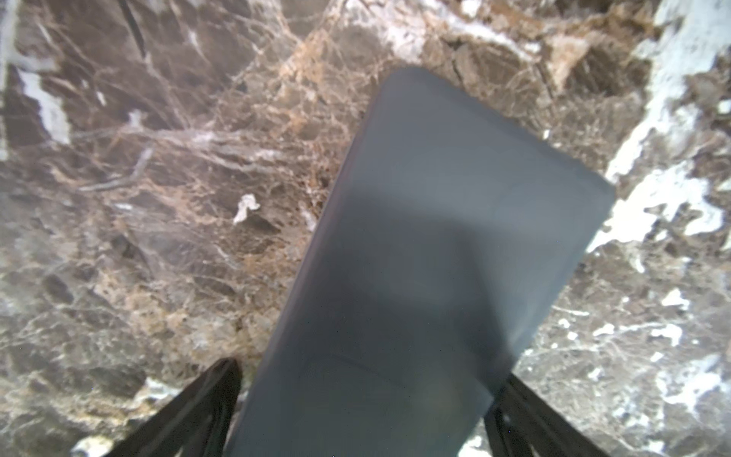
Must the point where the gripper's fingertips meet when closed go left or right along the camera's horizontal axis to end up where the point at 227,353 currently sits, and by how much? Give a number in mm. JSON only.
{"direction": "left", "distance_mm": 50}

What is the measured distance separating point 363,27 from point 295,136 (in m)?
0.037

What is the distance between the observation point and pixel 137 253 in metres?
0.087

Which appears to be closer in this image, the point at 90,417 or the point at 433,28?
the point at 433,28

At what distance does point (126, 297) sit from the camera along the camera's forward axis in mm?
90

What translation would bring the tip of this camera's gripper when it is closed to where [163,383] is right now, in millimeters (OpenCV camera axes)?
(-75, 6, 3)

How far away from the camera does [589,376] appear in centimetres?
11.2

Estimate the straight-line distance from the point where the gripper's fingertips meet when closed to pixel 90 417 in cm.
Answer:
10.6

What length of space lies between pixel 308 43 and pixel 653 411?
8.12 inches

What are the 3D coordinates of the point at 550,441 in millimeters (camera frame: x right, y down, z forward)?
(48, 50, 64)

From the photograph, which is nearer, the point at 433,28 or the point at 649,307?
the point at 433,28

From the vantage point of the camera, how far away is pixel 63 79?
0.245 feet

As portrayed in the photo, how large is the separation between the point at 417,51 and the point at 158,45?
77 millimetres

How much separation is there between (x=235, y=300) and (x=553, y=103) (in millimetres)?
127

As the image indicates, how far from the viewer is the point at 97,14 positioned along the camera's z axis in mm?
72

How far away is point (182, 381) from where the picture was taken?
0.099 meters

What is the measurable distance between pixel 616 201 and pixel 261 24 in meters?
0.134

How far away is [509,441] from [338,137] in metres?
0.107

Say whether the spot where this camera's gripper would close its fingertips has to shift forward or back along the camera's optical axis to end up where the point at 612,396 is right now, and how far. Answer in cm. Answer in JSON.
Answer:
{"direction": "forward", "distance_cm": 2.0}

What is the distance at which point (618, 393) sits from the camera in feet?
0.377

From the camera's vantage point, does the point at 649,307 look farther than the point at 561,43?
Yes

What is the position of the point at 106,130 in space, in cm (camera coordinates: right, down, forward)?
(-7.7, -2.8, 7.8)

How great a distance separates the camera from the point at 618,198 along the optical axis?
9.4 cm

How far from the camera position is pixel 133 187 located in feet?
0.271

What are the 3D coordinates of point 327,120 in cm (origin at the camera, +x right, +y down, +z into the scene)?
(-0.9, -3.2, 8.2)
